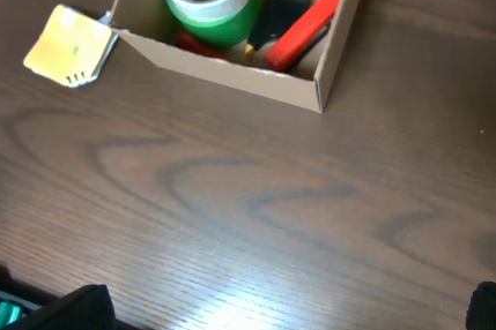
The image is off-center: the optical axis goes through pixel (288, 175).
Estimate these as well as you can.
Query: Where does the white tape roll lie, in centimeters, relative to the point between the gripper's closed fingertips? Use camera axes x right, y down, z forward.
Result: (-6.8, -17.5, 22.3)
